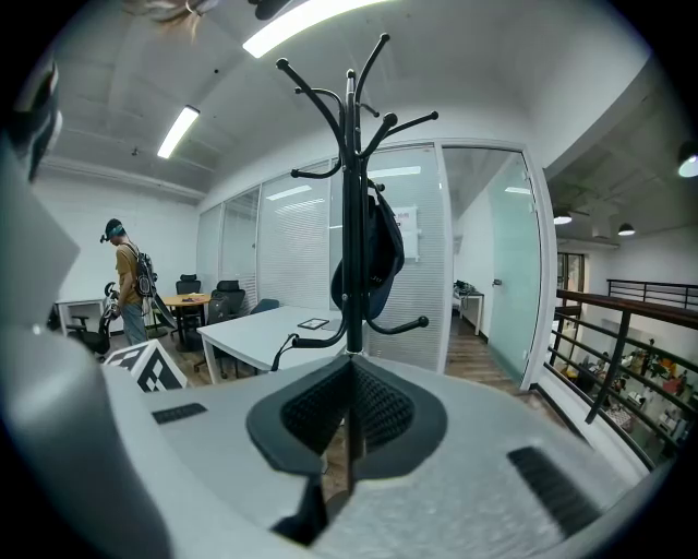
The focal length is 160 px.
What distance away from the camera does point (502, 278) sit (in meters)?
1.688

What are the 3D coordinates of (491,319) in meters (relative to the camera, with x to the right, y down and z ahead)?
(2.097, 0.666, 1.989)

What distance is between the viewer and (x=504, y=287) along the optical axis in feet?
5.413

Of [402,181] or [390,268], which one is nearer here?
[390,268]

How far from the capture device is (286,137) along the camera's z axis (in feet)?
6.084

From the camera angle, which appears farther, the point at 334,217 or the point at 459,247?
the point at 459,247

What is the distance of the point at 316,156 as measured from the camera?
1686 mm

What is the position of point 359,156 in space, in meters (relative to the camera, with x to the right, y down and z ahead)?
(0.014, -0.223, 0.269)

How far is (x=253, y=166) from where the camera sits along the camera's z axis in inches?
81.82

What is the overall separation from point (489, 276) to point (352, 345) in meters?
2.852

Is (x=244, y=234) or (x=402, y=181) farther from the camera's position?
(x=244, y=234)

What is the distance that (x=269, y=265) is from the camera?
1932 mm

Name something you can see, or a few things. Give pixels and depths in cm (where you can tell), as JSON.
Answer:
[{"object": "coat rack", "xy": [351, 218], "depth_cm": 29.6}, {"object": "person", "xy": [124, 288]}]

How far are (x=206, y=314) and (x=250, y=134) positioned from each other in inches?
123.63

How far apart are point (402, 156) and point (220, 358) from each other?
116.71 inches

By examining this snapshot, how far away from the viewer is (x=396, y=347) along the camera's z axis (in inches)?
57.00

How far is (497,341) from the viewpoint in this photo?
171.7 centimetres

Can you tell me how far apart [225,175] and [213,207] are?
67.3 centimetres
